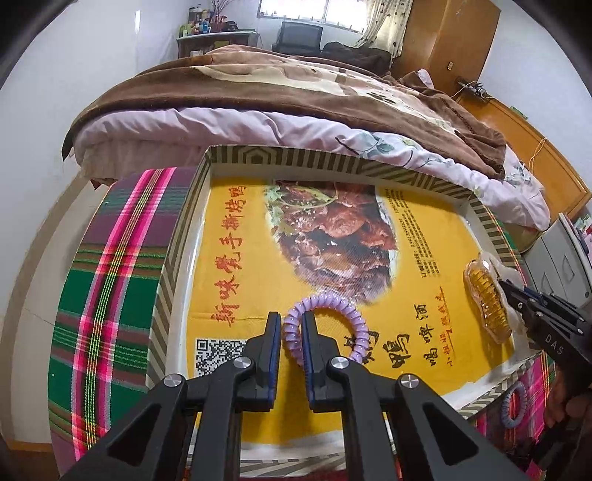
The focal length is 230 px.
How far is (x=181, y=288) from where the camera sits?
0.130 meters

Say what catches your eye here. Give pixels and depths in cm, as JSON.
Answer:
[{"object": "bed", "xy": [282, 122], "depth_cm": 41.1}]

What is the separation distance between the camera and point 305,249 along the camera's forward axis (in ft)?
0.551

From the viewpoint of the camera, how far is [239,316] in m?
0.134

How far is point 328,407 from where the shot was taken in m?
0.062

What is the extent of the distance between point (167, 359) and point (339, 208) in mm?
179

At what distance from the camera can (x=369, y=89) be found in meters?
0.818

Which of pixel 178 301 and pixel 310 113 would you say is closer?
pixel 178 301

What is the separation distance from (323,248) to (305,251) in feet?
0.048

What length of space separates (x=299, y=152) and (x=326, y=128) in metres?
0.292

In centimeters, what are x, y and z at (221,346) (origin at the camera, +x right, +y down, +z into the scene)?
(-4.2, 5.2, 12.2)

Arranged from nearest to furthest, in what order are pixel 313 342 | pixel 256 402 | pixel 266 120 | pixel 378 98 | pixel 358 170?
pixel 256 402 → pixel 313 342 → pixel 358 170 → pixel 266 120 → pixel 378 98

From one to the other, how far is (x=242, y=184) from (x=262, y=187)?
20 millimetres

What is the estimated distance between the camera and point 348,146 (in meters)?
0.425

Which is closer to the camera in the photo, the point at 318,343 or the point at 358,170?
the point at 318,343

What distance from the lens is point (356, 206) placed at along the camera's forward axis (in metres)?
0.206

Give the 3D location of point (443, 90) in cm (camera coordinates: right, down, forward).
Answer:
(127.2, -143.0, 121.1)

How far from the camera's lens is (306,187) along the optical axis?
21.2 centimetres
